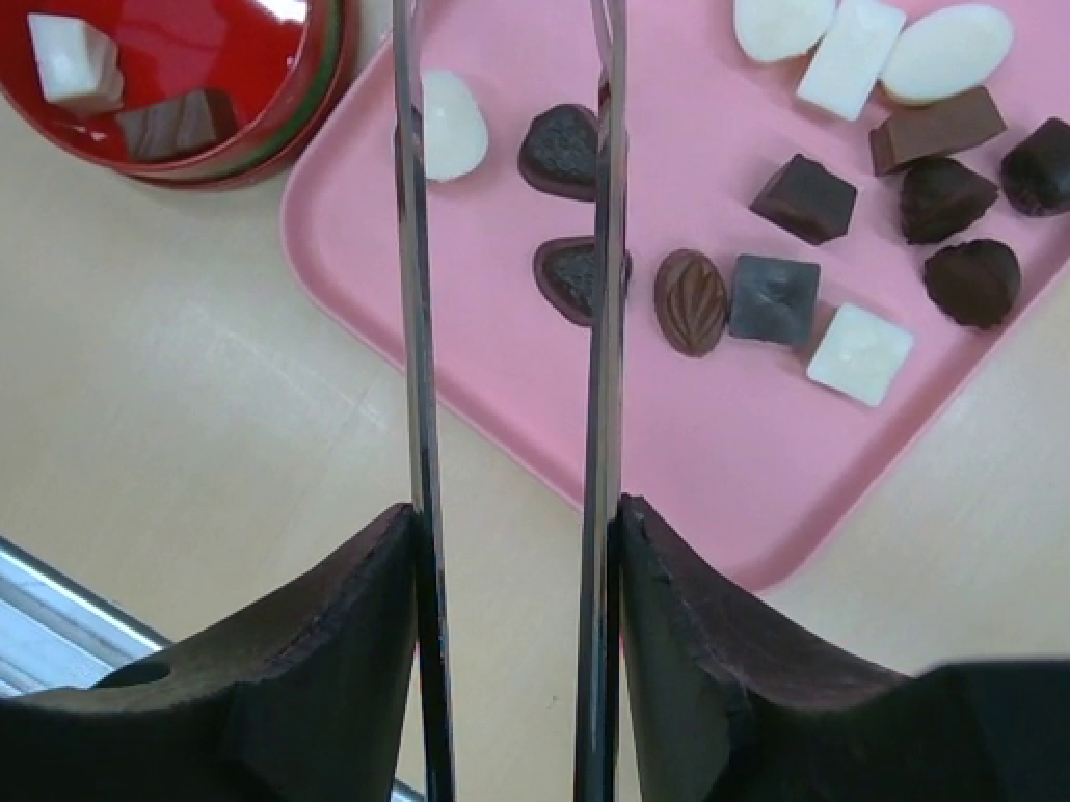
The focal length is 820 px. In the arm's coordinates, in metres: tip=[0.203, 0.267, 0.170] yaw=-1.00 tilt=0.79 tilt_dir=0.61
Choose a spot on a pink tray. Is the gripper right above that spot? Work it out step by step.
Pink tray: pixel (755, 458)
Where the gripper would land: (551, 435)
Gap right in the picture ≈ 0.071 m
Gap up in the picture ≈ -0.009 m
Picture right, in the arm's axes = (cos(yaw), sin(yaw)) = (cos(-1.00), sin(-1.00)) = (0.540, -0.841)
Picture up, in the arm's axes = (-sin(yaw), cos(yaw)) = (0.841, 0.540)
Move = gap right * picture right + gap up * picture up = 0.071 * (0.540, -0.841) + (-0.009) * (0.841, 0.540) = (0.031, -0.065) m
New position = tip + move = (0.203, 0.267) + (0.031, -0.065) = (0.234, 0.202) m
Distance to move = sqrt(0.031^2 + (-0.065)^2) = 0.072 m
Lined up (within 0.02 m)? 0.072 >= 0.02, so no
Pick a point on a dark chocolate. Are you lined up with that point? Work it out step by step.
Dark chocolate: pixel (1054, 173)
Where the gripper would land: (551, 435)
Gap right in the picture ≈ 0.155 m
Gap up in the picture ≈ 0.081 m
Picture right, in the arm's axes = (cos(yaw), sin(yaw)) = (cos(-1.00), sin(-1.00)) = (0.540, -0.841)
Picture up, in the arm's axes = (-sin(yaw), cos(yaw)) = (0.841, 0.540)
Move = gap right * picture right + gap up * picture up = 0.155 * (0.540, -0.841) + 0.081 * (0.841, 0.540) = (0.152, -0.087) m
New position = tip + move = (0.203, 0.267) + (0.152, -0.087) = (0.355, 0.180) m
Distance to move = sqrt(0.152^2 + (-0.087)^2) = 0.175 m
Lined up (within 0.02 m)? 0.175 >= 0.02, so no
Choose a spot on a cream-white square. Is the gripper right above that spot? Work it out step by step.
Cream-white square: pixel (861, 356)
Where the gripper would land: (551, 435)
Gap right in the picture ≈ 0.101 m
Gap up in the picture ≈ 0.026 m
Picture right, in the arm's axes = (cos(yaw), sin(yaw)) = (cos(-1.00), sin(-1.00)) = (0.540, -0.841)
Picture up, in the arm's axes = (-sin(yaw), cos(yaw)) = (0.841, 0.540)
Move = gap right * picture right + gap up * picture up = 0.101 * (0.540, -0.841) + 0.026 * (0.841, 0.540) = (0.076, -0.071) m
New position = tip + move = (0.203, 0.267) + (0.076, -0.071) = (0.279, 0.196) m
Distance to move = sqrt(0.076^2 + (-0.071)^2) = 0.104 m
Lined up (within 0.02 m)? 0.104 >= 0.02, so no
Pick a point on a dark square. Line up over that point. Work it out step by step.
Dark square: pixel (773, 308)
Where the gripper would land: (551, 435)
Gap right in the picture ≈ 0.073 m
Gap up in the picture ≈ 0.042 m
Picture right, in the arm's axes = (cos(yaw), sin(yaw)) = (cos(-1.00), sin(-1.00)) = (0.540, -0.841)
Picture up, in the arm's axes = (-sin(yaw), cos(yaw)) = (0.841, 0.540)
Move = gap right * picture right + gap up * picture up = 0.073 * (0.540, -0.841) + 0.042 * (0.841, 0.540) = (0.075, -0.039) m
New position = tip + move = (0.203, 0.267) + (0.075, -0.039) = (0.278, 0.228) m
Distance to move = sqrt(0.075^2 + (-0.039)^2) = 0.085 m
Lined up to begin with (within 0.02 m)? 0.085 >= 0.02, so no
